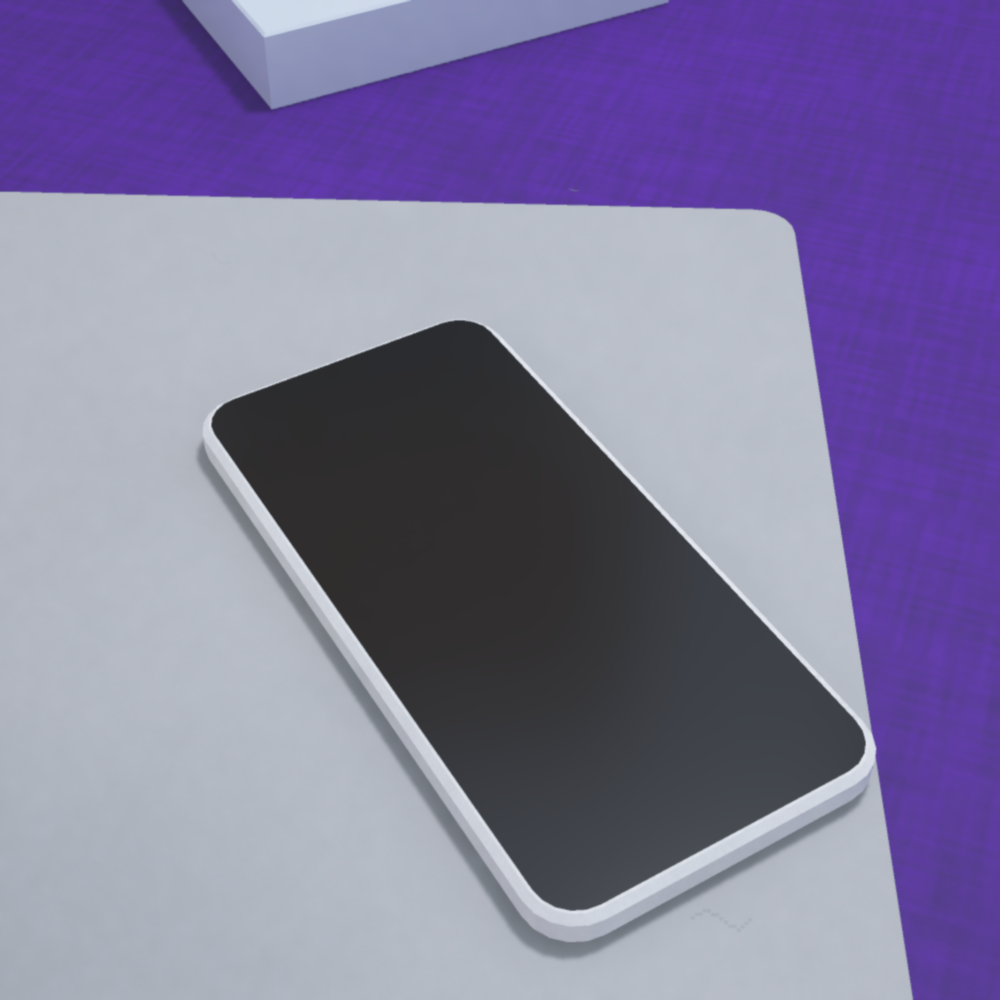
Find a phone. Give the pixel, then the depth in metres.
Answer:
(536, 627), 0.315 metres

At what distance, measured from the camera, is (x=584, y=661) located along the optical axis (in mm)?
309

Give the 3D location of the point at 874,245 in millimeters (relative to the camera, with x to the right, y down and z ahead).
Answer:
(96, -65, 419)

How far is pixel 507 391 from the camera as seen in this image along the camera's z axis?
364 millimetres

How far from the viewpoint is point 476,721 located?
0.299m

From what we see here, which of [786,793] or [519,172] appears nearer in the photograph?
[786,793]

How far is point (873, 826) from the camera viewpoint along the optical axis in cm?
29.2

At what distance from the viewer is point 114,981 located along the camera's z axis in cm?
27.0

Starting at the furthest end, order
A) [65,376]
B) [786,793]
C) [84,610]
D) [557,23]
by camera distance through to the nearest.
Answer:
[557,23]
[65,376]
[84,610]
[786,793]

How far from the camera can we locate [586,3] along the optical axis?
49.3 centimetres

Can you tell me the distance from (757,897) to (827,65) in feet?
0.940

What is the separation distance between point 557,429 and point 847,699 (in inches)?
3.44

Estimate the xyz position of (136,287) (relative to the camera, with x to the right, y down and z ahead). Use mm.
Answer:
(-90, -53, 405)

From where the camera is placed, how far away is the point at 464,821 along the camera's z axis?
11.29 inches

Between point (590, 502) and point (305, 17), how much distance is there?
0.192 metres

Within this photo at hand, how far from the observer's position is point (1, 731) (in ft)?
1.007

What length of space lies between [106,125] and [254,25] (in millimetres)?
51

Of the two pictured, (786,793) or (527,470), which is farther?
(527,470)
